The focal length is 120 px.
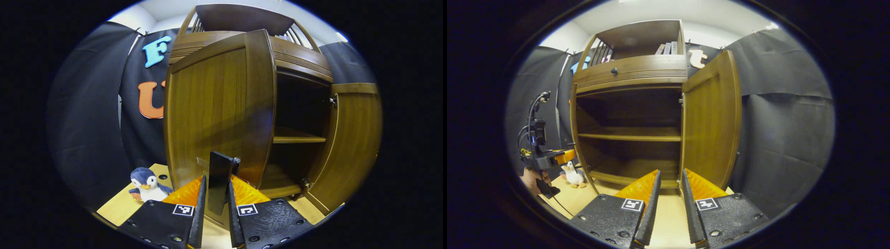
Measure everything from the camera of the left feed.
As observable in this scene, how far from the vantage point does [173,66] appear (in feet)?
0.807

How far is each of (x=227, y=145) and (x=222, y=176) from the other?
2.30 inches

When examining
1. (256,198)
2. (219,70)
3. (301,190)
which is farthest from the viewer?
(301,190)

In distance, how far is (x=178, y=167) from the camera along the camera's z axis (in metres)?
0.292

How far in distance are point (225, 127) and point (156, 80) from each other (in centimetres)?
69.2

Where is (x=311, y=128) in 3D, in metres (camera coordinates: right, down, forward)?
(0.363, 0.013, 0.353)

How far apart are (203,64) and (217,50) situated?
0.138 ft

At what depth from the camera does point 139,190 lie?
0.876 feet

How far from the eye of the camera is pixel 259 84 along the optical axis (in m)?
0.132

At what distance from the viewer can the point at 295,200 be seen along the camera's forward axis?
1.103ft

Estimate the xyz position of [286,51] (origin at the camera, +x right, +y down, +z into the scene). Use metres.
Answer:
(0.189, -0.238, 0.220)

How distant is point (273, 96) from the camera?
0.123 metres

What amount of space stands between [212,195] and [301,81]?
0.391 metres

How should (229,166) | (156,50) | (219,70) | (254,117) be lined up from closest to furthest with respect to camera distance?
(229,166) < (254,117) < (219,70) < (156,50)

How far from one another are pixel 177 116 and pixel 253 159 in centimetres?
20.1

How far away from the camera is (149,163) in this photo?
0.717 m

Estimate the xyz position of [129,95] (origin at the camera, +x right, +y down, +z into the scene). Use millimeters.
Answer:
(-625, -233, 566)

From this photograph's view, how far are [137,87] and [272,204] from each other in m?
0.881

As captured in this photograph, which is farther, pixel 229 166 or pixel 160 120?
pixel 160 120

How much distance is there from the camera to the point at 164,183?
51.0 cm

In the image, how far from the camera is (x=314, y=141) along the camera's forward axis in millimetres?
265

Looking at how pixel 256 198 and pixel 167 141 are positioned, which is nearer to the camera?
pixel 256 198

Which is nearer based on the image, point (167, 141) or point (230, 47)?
point (230, 47)
